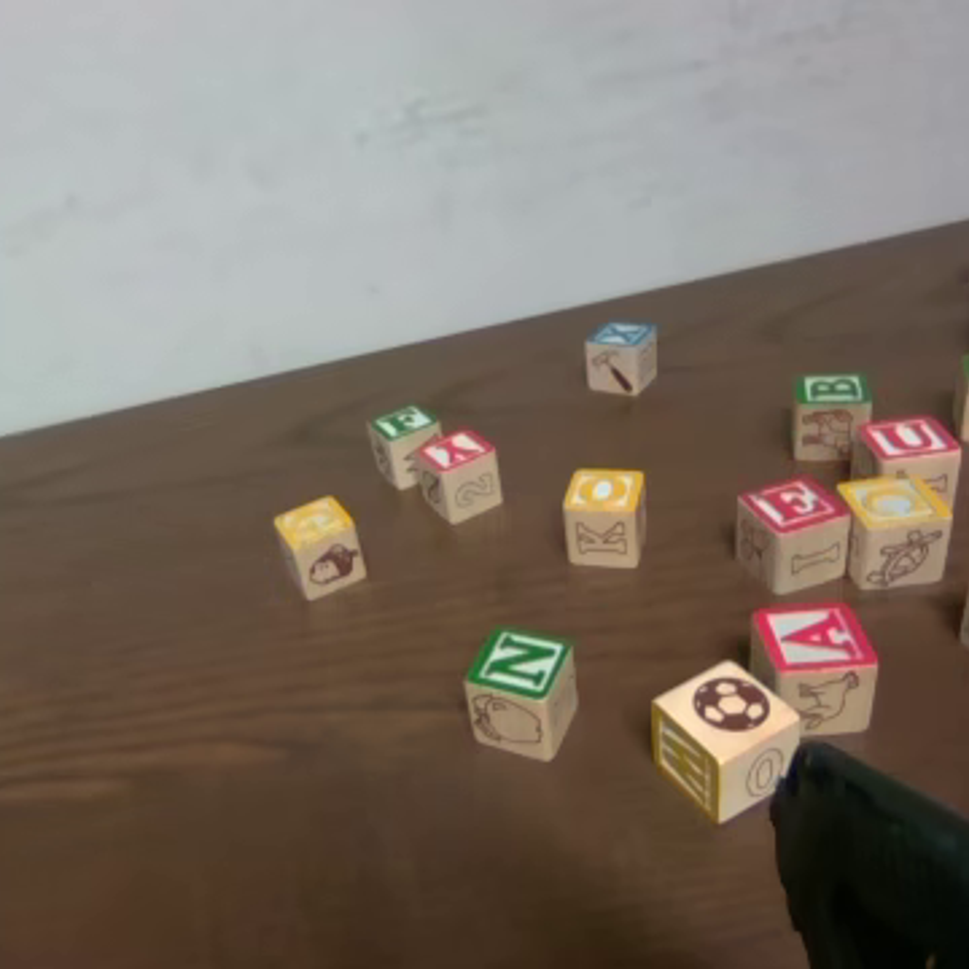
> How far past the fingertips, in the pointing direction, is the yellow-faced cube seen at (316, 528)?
Close to 26.8cm.
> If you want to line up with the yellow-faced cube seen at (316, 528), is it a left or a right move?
Going by the photo, left.
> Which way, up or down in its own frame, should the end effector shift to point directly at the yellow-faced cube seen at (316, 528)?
The gripper should go down.
